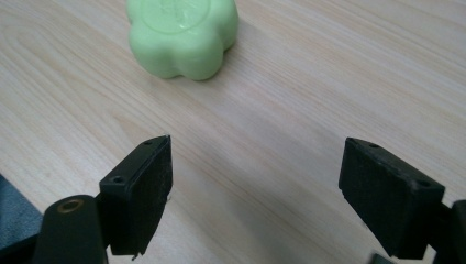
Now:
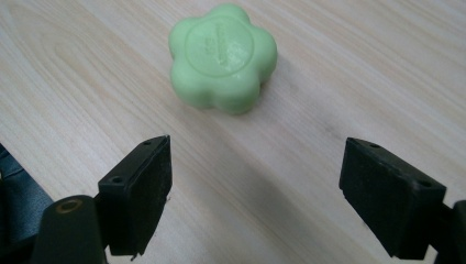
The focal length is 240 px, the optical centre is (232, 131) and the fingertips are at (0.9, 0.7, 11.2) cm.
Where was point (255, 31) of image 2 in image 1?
out of view
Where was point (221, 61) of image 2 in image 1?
[177, 18]
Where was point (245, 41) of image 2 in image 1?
out of view
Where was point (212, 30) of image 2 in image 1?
out of view
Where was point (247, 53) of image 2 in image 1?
[203, 8]
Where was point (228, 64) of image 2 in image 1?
[184, 21]
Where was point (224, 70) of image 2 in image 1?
[181, 27]
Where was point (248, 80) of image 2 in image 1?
[207, 35]
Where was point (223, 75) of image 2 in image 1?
[180, 31]
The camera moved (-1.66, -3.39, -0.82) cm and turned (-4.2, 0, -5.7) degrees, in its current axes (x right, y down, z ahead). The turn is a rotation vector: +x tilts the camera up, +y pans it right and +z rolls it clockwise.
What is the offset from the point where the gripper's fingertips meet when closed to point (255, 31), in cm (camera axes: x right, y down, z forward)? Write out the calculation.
In image 1: out of view, so can't triangulate
Depth ≈ 13.8 cm
Right of the camera = (x - centre x) * depth / focal length = (255 - 232) * 13.8 / 240 = 1.3 cm
Down from the camera = (y - centre y) * depth / focal length = (31 - 131) * 13.8 / 240 = -5.8 cm
Offset = (right, down, depth) - fingertips = (1.3, -5.8, 13.8) - (0.9, 0.7, 11.2) = (0.4, -6.5, 2.6) cm
Between the fingers? no
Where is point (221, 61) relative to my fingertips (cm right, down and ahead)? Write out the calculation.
In image 1: (177, 18)
Lens distortion: small
With the camera's turn undone = (177, 18) rotated by (4.2, 0, 5.7) degrees = (188, -9)
Parallax in y = -9 - 61 = -70 px
Pixels from centre = -9 - 131 = -140 px
Depth = (focal length * move down - pixels from centre * move ahead) / parallax = (240 * (-3.39) - (-140) * (-0.82)) / (-70) = (-813.6 - 114.8) / (-70) = -928.4 / (-70) = 13.3 cm
Right of the camera = (x - centre x) * depth / focal length = (221 - 232) * 13.3 / 240 = -0.6 cm
Down from the camera = (y - centre y) * depth / focal length = (61 - 131) * 13.3 / 240 = -3.9 cm
Offset = (right, down, depth) - fingertips = (-0.6, -3.9, 13.3) - (0.9, 0.7, 11.2) = (-1.5, -4.6, 2.1) cm
Between the fingers? no
